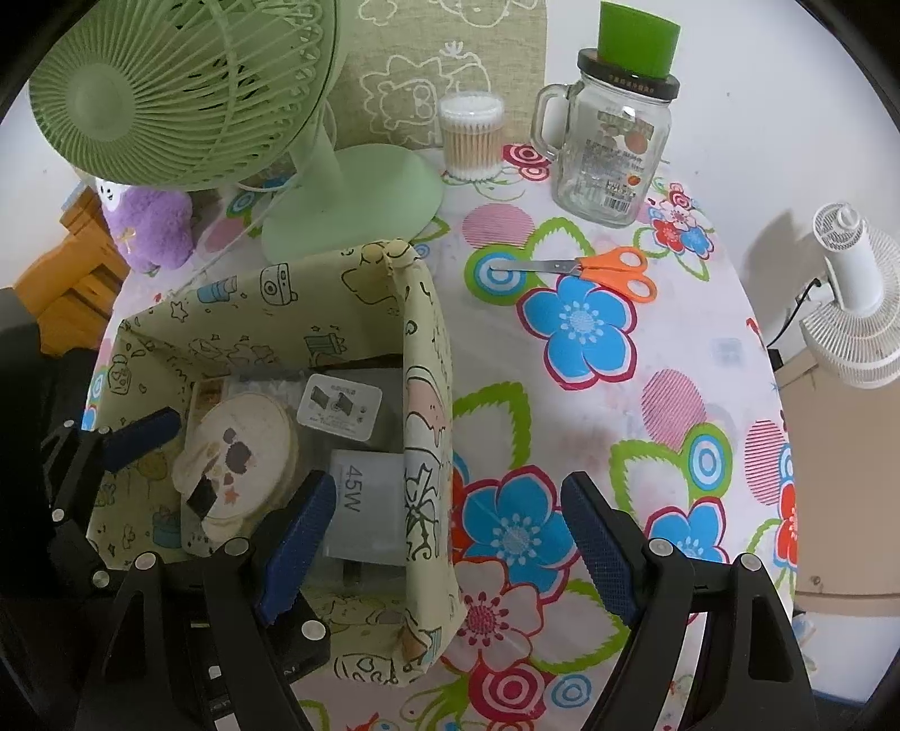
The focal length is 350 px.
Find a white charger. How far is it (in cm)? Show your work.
Position in the image: (341, 408)
Endpoints: (331, 434), (346, 379)
Size in pixels = sqrt((346 - 331)^2 + (434 - 379)^2) = 57 px
Real size ≈ 2.7 cm
Depth = focal length * real size / size in pixels = 350 * 2.7 / 57 = 16.6 cm
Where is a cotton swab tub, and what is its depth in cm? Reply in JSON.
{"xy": [470, 135], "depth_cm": 23.1}
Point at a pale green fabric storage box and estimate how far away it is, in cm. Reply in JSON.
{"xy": [428, 338], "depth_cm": 11.4}
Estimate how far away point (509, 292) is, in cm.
23.0
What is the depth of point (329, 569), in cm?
16.5
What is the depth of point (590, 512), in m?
0.091
